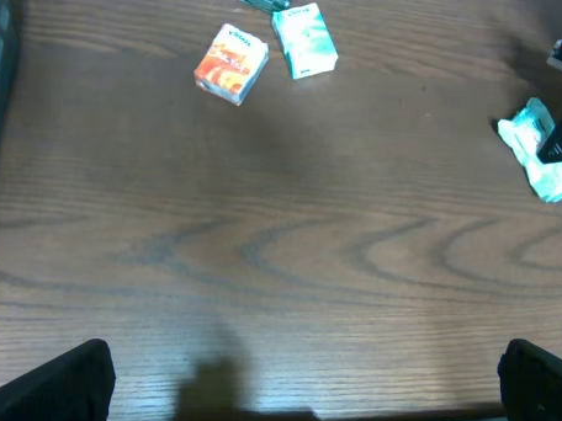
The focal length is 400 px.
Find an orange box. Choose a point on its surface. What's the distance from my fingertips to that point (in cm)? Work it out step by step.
Where the fingertips would meet: pixel (298, 364), depth: about 9.5 cm
Orange box: pixel (238, 54), depth: about 42.0 cm
Ahead = object depth - fingertip depth = 42.0 - 9.5 = 32.5 cm
Right of the fingertips: about -6.6 cm
Down from the fingertips: about -21.1 cm
Distance = sqrt(ahead^2 + right^2 + down^2) = sqrt(32.5^2 + (-6.6)^2 + (-21.1)^2) = 39.3 cm
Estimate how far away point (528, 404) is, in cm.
8.0
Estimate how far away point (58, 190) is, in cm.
38.6
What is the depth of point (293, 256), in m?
0.415
